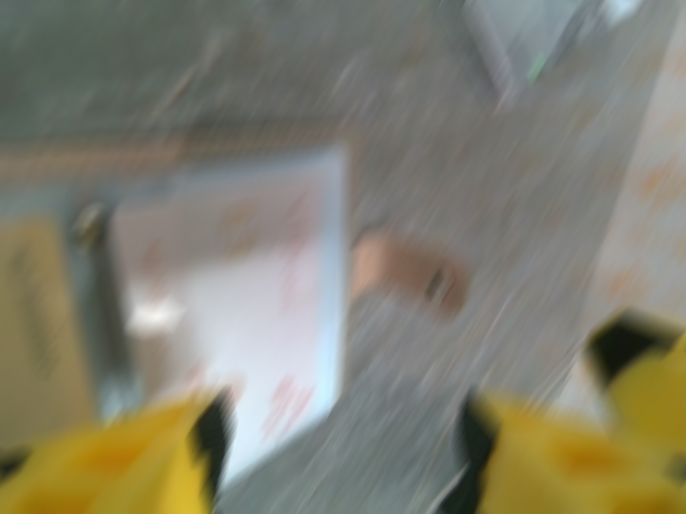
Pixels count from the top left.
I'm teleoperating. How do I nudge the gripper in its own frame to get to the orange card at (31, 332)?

Expressed in the hand's own frame, the displacement to the orange card at (31, 332) is 5.6 cm left, 2.7 cm up and 0.8 cm back.

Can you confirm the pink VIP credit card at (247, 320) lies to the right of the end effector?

nope

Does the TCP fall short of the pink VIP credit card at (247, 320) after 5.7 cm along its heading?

nope

